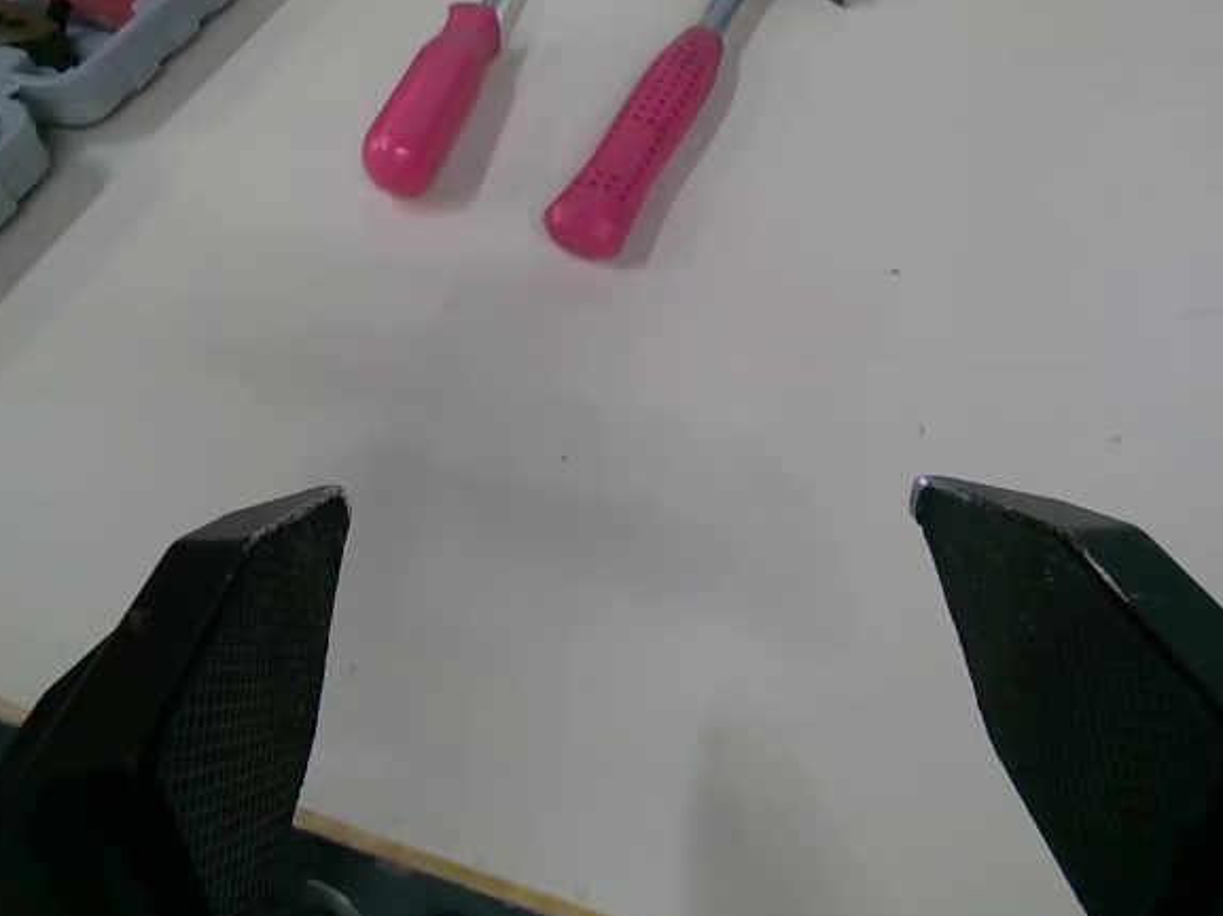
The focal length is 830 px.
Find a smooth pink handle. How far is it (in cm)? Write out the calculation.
Position in the image: (408, 143)
Edges: (402, 78), (467, 114)
Size in the image = √((467 − 402)² + (114 − 78)²) = 74 px
True size ≈ 2.2 cm
Distance = focal length × true size / size in the image = 830 × 2.2 / 74 = 24.7 cm
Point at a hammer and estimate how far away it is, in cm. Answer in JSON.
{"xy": [592, 217], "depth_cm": 22.3}
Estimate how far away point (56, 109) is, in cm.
26.5
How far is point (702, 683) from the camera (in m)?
0.17
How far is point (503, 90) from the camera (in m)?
0.27
